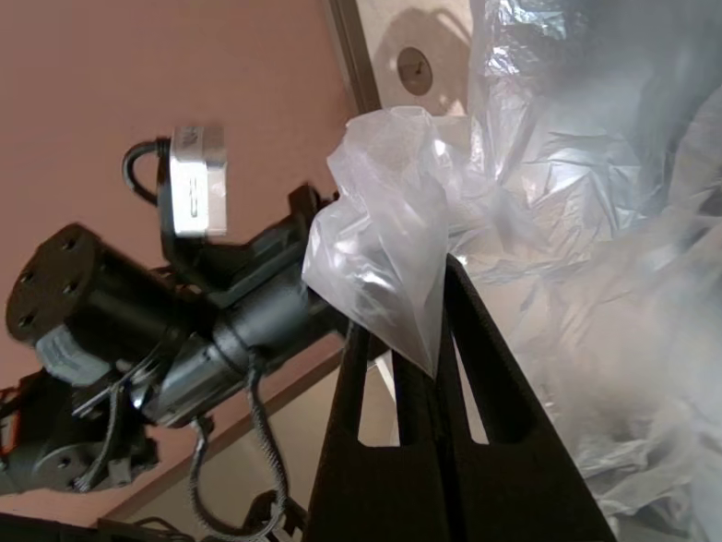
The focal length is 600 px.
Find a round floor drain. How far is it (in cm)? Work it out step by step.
Position in the image: (414, 67)
Opposite edges: (408, 47), (420, 94)
Size in the image = sqrt((420 - 408)^2 + (94 - 47)^2) = 49 px
Actual size ≈ 5.6 cm
Distance = focal length * actual size / size in the image = 600 * 5.6 / 49 = 68.6 cm
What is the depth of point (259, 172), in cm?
74.0
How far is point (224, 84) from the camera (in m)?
0.683
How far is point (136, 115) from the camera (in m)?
0.634
